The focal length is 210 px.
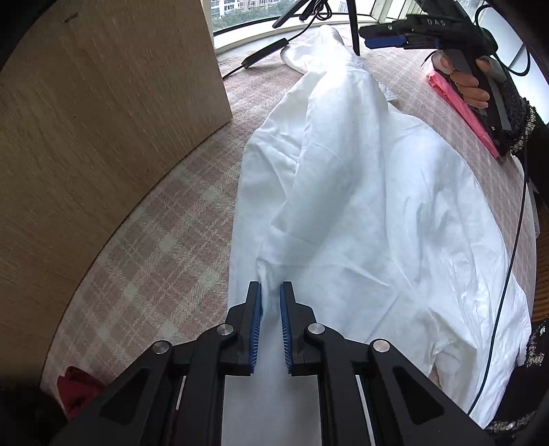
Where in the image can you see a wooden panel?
(103, 102)

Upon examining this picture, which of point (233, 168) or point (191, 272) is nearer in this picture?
point (191, 272)

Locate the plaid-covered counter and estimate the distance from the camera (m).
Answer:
[154, 261], 0.138 m

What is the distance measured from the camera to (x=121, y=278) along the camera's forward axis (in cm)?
13.2

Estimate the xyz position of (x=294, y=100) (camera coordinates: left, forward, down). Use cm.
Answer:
(-2.3, 17.6, -12.8)

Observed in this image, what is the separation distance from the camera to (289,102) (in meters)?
0.176

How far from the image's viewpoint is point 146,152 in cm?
13.3

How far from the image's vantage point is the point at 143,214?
149mm

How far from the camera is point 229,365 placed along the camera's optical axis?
6.4cm

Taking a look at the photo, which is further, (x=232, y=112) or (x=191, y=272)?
(x=232, y=112)

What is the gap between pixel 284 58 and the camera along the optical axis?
0.702 feet

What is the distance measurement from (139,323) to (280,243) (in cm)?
12.1

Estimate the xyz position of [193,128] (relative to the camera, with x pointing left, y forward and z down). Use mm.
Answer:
(67, 156, -88)

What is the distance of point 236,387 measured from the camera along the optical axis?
11.4cm

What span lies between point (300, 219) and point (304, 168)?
1.40 inches

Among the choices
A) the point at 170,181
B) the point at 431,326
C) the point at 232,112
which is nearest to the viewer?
the point at 431,326

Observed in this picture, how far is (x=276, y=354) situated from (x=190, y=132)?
184 millimetres

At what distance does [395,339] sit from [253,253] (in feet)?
0.403

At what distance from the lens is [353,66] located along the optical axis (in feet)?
0.523

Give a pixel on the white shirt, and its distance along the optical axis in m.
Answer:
(360, 212), 0.141 m
